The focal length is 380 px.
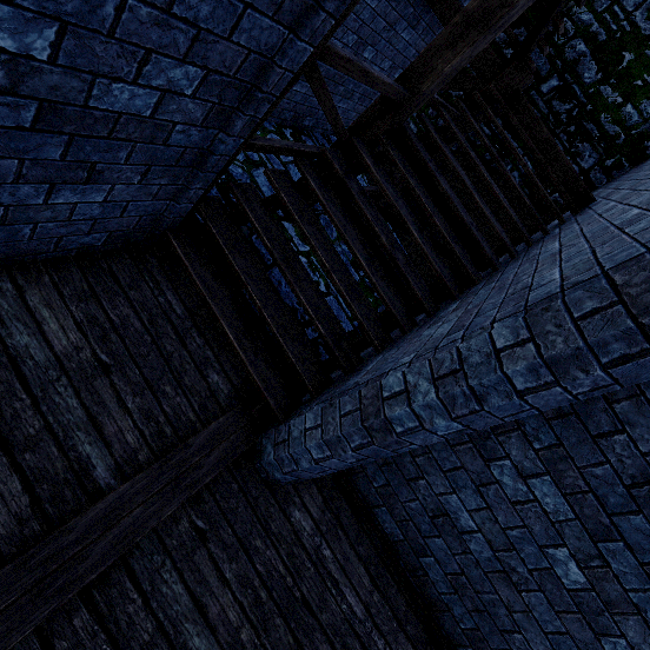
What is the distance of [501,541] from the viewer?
3.19 metres

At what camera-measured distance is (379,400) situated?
2452 millimetres

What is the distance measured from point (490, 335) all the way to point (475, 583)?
8.65 feet

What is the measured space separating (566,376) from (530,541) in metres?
1.96

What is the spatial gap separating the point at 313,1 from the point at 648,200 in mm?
2882

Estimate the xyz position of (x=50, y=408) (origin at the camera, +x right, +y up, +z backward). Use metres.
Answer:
(-1.73, -0.52, -2.28)

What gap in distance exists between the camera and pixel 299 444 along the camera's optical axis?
112 inches

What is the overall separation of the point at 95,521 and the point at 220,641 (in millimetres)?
1124

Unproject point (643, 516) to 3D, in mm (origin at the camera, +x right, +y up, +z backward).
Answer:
(2075, -1249, -2622)

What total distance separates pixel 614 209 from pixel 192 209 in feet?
13.0

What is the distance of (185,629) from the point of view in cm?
231

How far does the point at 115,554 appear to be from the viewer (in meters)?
2.19

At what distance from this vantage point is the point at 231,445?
9.98 ft

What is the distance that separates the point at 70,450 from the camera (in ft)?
7.43

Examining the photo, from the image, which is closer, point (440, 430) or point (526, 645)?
point (440, 430)

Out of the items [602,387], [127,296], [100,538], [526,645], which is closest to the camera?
[602,387]

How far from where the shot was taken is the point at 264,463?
3097mm

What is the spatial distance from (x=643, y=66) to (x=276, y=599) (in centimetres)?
1008

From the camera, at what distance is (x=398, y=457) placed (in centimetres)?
345

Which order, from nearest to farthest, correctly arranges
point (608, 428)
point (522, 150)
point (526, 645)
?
point (608, 428) < point (526, 645) < point (522, 150)

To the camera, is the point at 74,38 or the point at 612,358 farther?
the point at 612,358

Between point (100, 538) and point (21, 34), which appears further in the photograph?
point (100, 538)

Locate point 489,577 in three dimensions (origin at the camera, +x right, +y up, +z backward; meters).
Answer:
(1.39, -2.15, -3.35)
